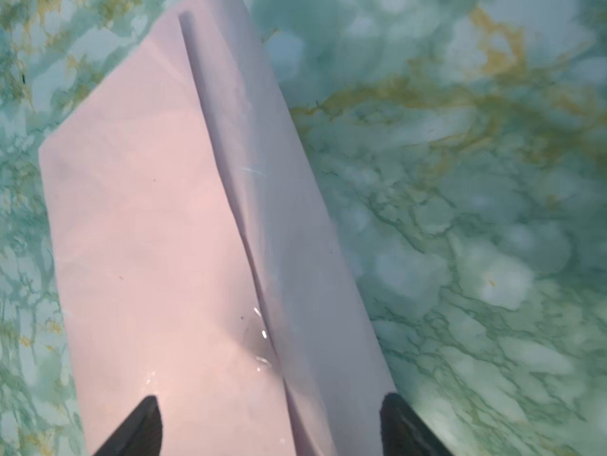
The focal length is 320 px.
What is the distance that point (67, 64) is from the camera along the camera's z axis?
30.3 centimetres

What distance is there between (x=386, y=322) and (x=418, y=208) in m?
0.056

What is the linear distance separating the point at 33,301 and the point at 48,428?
0.126 meters

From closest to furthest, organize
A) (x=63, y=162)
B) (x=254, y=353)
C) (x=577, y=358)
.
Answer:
(x=254, y=353) < (x=577, y=358) < (x=63, y=162)

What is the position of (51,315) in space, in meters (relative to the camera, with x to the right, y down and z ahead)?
(-0.264, 0.086, 0.307)

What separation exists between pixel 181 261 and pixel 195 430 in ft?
0.203

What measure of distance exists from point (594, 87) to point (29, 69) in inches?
19.15

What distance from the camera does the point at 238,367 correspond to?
0.113 meters

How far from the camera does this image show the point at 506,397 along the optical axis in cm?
14.7

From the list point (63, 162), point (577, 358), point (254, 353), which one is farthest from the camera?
point (63, 162)

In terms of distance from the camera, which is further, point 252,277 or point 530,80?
point 530,80

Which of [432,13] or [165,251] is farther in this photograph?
[432,13]

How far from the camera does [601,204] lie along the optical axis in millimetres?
136

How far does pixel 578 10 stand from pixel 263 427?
0.192 metres

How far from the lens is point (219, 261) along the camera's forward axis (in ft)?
0.383

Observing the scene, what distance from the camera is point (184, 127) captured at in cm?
12.6

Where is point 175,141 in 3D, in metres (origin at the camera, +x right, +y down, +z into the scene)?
(-0.053, -0.034, 0.127)

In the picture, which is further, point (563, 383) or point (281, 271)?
point (563, 383)

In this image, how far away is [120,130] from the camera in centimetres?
14.1

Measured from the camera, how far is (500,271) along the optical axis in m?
0.149

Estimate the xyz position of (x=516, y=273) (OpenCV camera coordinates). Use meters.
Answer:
(0.089, 0.018, 0.146)

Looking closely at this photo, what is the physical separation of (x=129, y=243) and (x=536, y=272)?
0.576 ft

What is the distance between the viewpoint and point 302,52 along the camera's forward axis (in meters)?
0.190
